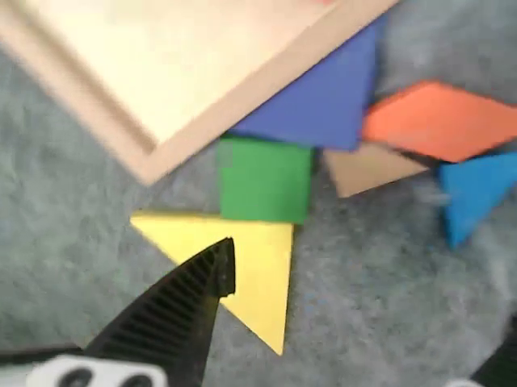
### Find the yellow triangle. Give the pixel, then the depth in cm.
(262,270), 16.8 centimeters

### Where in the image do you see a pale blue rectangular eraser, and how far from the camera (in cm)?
I don't see a pale blue rectangular eraser.

### Is an orange parallelogram in the frame?
Yep

### Give the pixel coordinates of a green square.
(266,180)

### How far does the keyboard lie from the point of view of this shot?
There isn't a keyboard in this view.

### Locate the tan triangle and estimate the distance from the camera (cm).
(367,168), 14.7 centimeters

